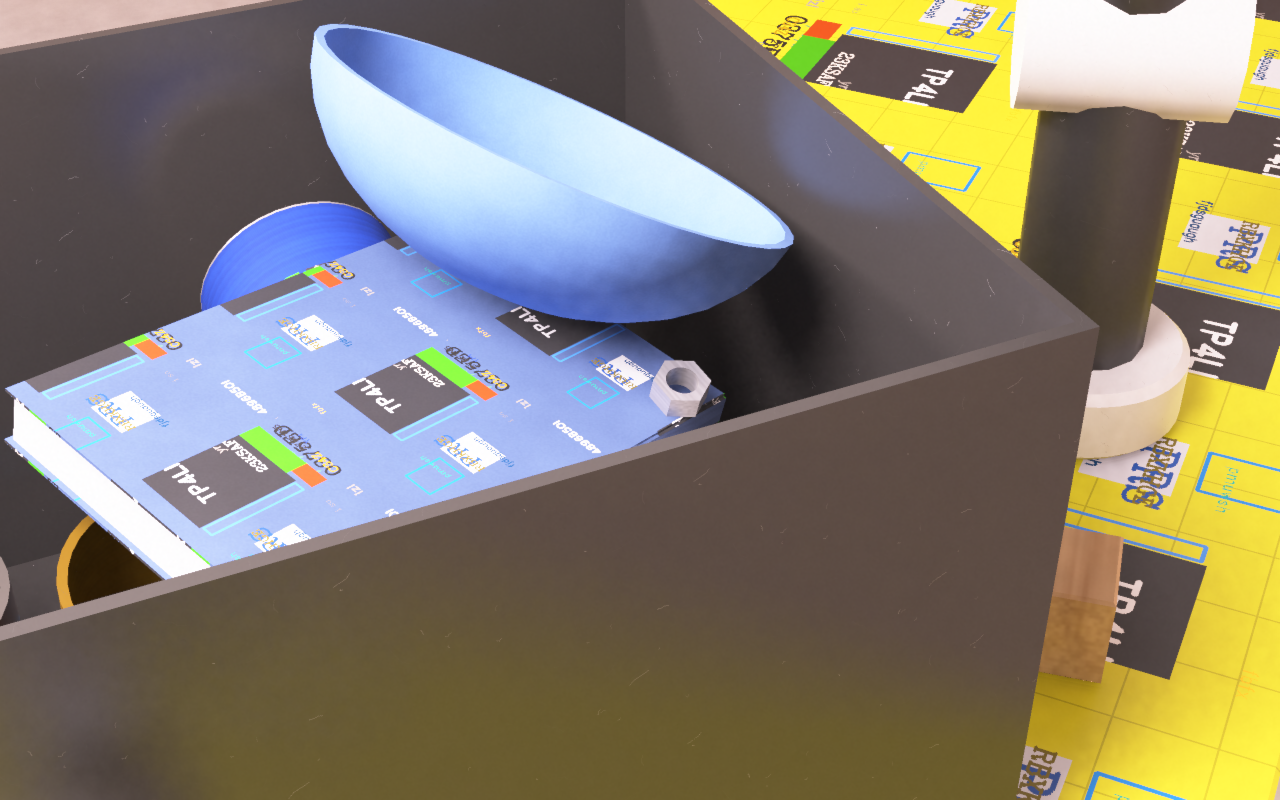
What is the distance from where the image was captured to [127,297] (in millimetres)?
703

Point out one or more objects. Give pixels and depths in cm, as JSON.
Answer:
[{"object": "nut", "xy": [684, 378], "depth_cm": 58.5}]

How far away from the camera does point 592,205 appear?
521 mm

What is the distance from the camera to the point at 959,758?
58.1 centimetres

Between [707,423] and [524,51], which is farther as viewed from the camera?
[524,51]

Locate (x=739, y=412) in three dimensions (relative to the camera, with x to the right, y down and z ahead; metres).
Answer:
(0.039, 0.005, 0.726)

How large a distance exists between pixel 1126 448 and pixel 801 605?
343 millimetres

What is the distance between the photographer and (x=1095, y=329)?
1.634 ft

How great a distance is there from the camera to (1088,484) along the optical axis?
2.610 ft

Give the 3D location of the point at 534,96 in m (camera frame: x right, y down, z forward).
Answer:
(-0.038, -0.110, 0.670)

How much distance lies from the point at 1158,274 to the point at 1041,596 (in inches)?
16.63

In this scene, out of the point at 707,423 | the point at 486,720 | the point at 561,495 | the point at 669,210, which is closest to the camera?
the point at 561,495

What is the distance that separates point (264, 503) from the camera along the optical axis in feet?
1.66

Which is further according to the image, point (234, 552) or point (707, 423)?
point (707, 423)

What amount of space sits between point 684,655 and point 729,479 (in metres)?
0.06

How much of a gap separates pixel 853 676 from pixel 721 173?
224 millimetres

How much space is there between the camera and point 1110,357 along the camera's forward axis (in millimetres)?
800

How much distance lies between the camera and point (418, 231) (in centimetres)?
55.0
